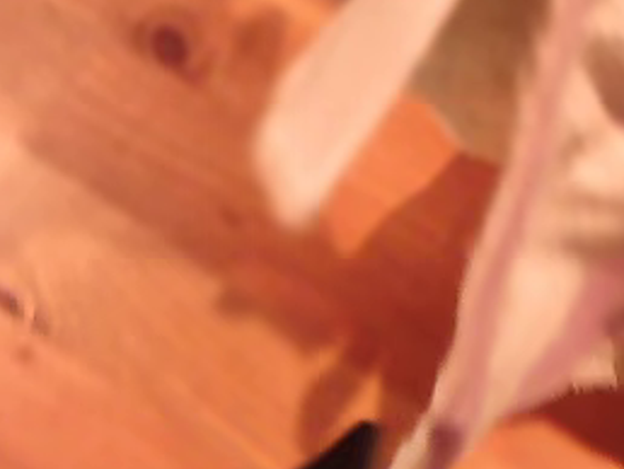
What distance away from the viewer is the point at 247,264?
0.353m

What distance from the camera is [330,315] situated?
1.118 feet

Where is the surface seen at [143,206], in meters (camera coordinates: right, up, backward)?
(-0.053, 0.009, -0.369)

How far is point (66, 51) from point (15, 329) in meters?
0.100

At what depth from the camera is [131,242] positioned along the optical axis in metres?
0.366

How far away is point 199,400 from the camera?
1.119 feet

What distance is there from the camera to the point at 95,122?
0.385m

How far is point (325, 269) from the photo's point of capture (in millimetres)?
347

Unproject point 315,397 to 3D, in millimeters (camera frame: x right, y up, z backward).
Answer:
(1, -49, -333)

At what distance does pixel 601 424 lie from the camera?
1.018ft

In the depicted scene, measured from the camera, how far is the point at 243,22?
38.8 cm

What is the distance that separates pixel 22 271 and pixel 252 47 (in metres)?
0.104

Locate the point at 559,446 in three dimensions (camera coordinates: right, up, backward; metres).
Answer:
(0.071, -0.061, -0.311)

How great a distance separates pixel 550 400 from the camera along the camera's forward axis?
0.316 m
